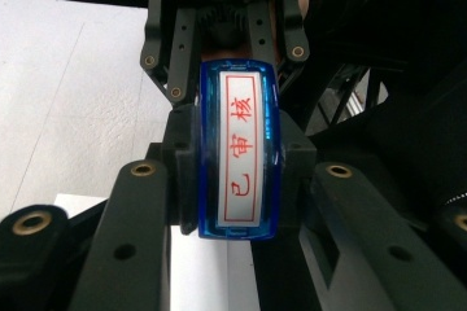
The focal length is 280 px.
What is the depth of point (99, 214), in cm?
7.7
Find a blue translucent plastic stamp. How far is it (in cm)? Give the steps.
Pixel: (239, 145)
Edge pixels: (239, 60), (239, 239)
Apparent span = 239 - 60 = 179 px
Real span: about 5.8 cm
Depth = focal length * real span / apparent span = 280 * 5.8 / 179 = 9.1 cm
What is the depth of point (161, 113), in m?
0.32
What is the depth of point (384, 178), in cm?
30.8
